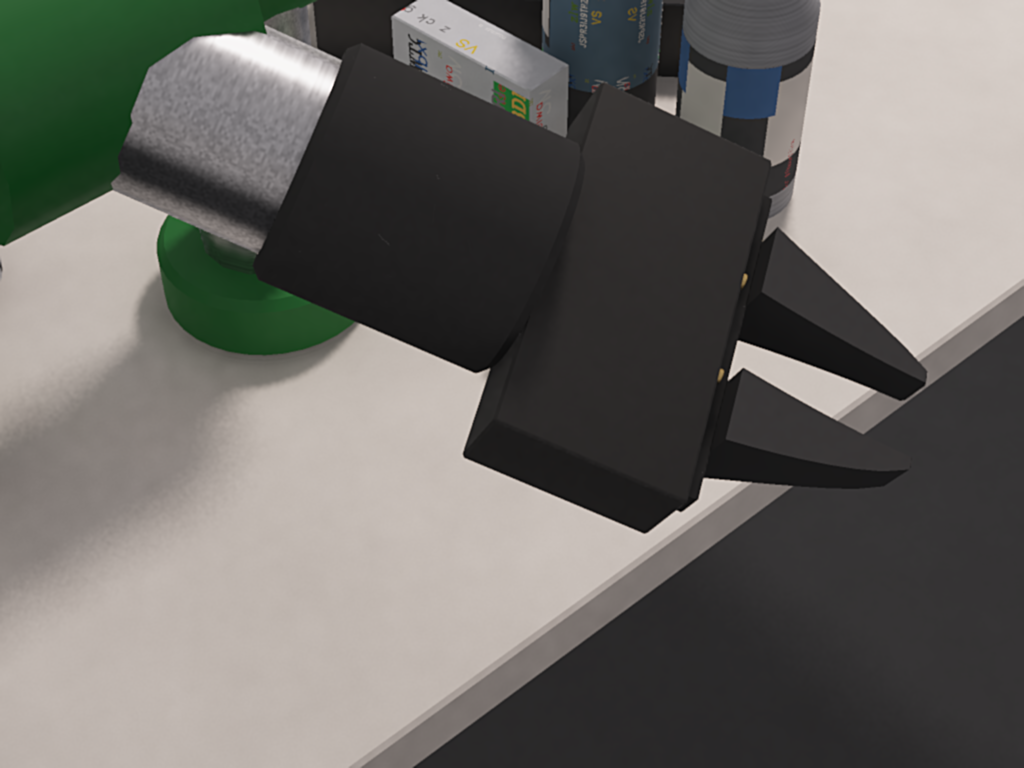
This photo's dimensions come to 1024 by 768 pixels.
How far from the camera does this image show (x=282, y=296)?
799mm

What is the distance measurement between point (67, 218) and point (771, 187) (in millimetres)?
351

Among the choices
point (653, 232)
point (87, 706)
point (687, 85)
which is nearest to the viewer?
point (653, 232)

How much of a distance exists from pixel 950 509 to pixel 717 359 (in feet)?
3.813

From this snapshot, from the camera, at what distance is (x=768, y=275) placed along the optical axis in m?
0.528

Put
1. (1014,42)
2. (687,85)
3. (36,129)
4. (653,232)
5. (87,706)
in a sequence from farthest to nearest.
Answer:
(1014,42) → (687,85) → (87,706) → (653,232) → (36,129)

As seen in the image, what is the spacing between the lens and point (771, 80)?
2.700ft

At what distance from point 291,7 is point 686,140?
244 millimetres

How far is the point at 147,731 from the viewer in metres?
0.683

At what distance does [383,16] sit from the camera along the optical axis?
95.2 cm

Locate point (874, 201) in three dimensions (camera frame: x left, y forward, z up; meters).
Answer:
(-0.183, 0.898, 0.092)

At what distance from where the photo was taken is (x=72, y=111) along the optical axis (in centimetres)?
45.8

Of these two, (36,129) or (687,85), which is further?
(687,85)

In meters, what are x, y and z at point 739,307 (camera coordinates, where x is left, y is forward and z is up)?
(-0.068, 0.531, 0.023)

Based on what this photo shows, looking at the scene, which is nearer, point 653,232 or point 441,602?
point 653,232

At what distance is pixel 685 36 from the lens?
834mm

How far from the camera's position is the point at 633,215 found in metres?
0.521

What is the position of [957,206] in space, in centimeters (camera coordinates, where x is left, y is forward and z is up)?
(-22.5, 89.6, 9.0)

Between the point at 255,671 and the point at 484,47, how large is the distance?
0.335m

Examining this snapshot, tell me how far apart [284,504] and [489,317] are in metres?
0.296

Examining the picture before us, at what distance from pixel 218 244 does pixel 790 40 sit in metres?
0.276

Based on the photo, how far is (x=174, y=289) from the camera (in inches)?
31.98
